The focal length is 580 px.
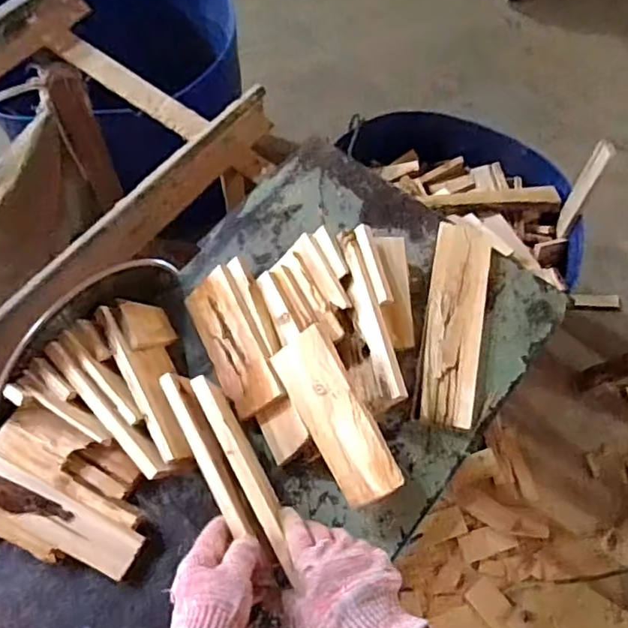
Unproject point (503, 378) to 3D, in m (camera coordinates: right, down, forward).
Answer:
(0.225, 0.080, 0.676)

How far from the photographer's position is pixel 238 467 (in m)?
0.553

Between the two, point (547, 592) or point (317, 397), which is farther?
point (547, 592)

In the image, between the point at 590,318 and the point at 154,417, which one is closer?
the point at 154,417

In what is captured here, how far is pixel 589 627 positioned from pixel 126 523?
1.118 meters

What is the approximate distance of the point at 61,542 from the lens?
0.555 metres

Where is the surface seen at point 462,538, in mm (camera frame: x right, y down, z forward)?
(351, 531, 1281)

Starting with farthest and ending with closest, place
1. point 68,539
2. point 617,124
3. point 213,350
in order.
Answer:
point 617,124 > point 213,350 > point 68,539

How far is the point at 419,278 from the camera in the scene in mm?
735

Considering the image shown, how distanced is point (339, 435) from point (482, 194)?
2.908 feet

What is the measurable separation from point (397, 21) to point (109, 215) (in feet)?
5.794

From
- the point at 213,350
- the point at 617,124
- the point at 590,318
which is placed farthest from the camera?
the point at 617,124

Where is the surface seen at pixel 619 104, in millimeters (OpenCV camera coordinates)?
(1044, -685, 2092)

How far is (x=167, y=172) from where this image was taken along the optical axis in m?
0.882

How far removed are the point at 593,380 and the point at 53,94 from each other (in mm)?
1316

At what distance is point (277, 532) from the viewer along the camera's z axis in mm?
521

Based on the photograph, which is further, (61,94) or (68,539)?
(61,94)

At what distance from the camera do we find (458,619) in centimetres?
118.8

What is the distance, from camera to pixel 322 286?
67.7cm

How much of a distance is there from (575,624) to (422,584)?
35.2cm

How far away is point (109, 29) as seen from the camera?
62.24 inches

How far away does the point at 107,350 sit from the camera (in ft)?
2.045

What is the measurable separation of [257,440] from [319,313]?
0.158 meters
